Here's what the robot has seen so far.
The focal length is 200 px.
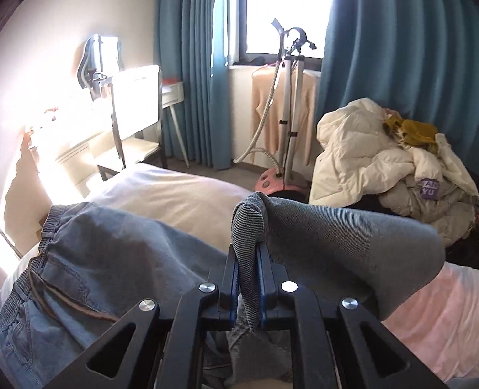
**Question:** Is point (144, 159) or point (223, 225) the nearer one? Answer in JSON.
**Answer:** {"result": "point (223, 225)"}

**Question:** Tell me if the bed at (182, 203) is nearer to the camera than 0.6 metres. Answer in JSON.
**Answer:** {"result": true}

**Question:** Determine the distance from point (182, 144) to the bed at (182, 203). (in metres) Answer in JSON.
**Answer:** {"result_m": 1.262}

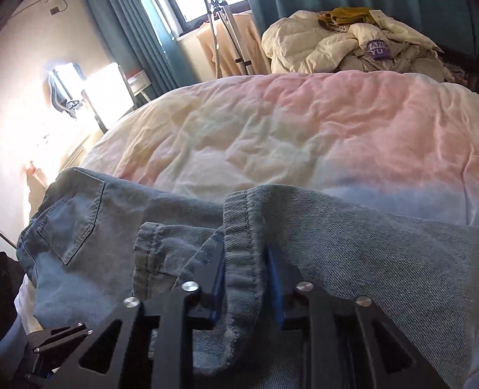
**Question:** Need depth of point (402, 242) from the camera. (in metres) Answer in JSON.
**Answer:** {"result_m": 0.084}

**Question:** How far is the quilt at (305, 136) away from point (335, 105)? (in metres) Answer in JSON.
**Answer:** {"result_m": 0.078}

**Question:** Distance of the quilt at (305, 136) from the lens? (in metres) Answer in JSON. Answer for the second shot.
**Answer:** {"result_m": 0.230}

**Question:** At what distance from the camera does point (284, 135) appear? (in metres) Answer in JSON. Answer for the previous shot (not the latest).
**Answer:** {"result_m": 1.163}

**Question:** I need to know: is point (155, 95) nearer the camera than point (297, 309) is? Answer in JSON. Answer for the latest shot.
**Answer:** {"result": false}

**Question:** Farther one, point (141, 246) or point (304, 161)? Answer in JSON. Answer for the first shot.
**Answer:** {"result": "point (304, 161)"}

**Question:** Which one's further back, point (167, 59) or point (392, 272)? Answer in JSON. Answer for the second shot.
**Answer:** {"result": "point (167, 59)"}

